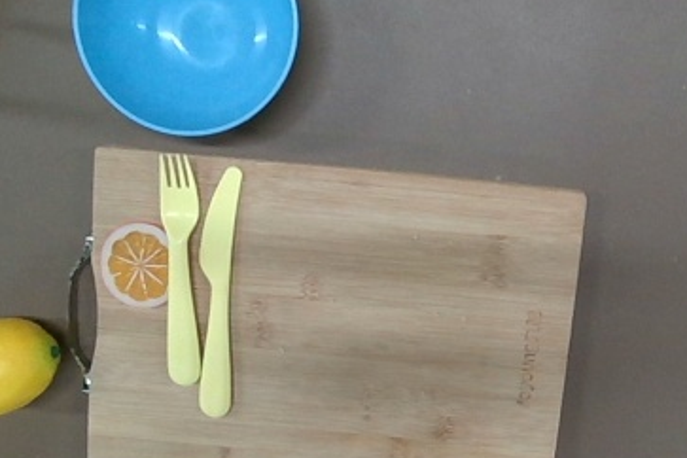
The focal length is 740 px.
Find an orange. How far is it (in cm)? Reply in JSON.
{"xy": [133, 271], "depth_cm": 48.9}
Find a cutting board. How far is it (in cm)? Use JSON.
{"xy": [404, 303], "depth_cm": 49.8}
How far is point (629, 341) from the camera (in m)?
0.516
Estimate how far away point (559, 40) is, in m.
0.487
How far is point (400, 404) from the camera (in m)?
0.509
